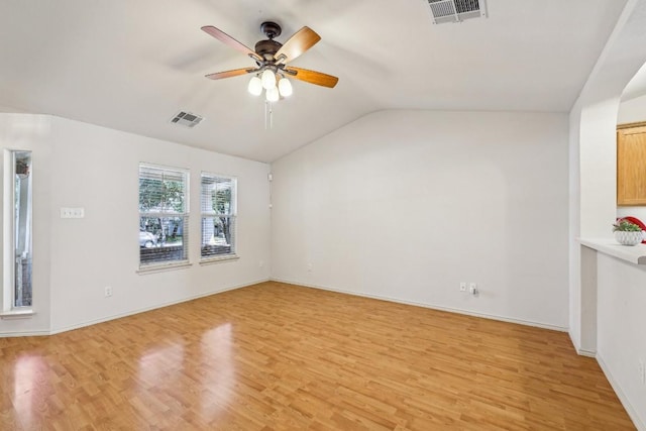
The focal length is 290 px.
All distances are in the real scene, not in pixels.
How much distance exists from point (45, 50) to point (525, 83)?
170 inches

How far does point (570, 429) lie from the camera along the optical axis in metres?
1.83

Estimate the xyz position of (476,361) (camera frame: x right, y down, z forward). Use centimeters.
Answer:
(142, 135, 268)

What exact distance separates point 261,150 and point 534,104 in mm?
4165

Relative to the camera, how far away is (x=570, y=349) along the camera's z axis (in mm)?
2912

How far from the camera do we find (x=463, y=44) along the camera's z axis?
233 centimetres

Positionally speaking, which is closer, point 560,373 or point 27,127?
point 560,373

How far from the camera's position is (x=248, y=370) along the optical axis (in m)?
2.50

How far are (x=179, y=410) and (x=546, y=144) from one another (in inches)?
178

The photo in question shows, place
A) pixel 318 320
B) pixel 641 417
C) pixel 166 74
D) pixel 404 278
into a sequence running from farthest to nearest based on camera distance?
pixel 404 278 → pixel 318 320 → pixel 166 74 → pixel 641 417

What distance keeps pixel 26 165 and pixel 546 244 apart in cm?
618

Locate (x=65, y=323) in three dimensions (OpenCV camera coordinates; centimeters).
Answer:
(-302, 127, 340)

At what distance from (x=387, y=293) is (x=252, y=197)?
124 inches

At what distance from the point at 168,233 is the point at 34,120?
79.9 inches

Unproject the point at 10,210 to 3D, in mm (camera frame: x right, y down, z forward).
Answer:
(-3548, -57, 3297)

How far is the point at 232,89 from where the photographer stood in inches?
137

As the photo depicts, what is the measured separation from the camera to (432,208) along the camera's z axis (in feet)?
14.0

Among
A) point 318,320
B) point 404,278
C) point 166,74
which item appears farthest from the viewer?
point 404,278

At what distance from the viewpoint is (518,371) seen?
2.50m

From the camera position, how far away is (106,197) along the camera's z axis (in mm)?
3770

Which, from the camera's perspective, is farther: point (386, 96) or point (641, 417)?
point (386, 96)

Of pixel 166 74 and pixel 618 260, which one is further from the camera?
pixel 166 74

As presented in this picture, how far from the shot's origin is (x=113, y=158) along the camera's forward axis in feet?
12.6
